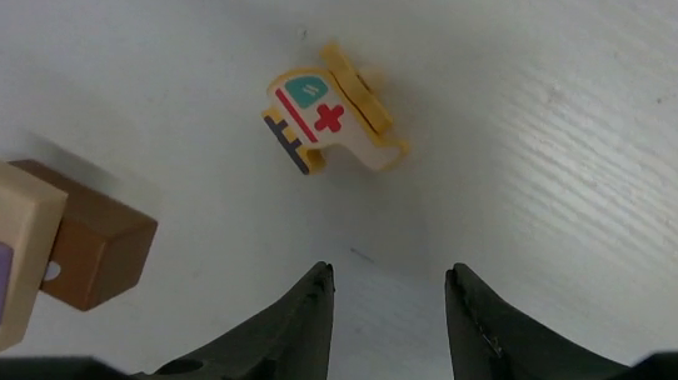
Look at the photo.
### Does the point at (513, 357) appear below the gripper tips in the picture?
yep

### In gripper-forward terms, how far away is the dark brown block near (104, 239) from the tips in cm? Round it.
about 2 centimeters

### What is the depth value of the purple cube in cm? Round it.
about 15 centimeters

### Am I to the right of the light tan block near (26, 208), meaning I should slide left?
yep

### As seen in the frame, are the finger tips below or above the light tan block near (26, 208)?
below

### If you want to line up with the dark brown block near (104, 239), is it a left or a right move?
left

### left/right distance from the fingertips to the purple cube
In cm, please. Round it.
12 centimeters to the left

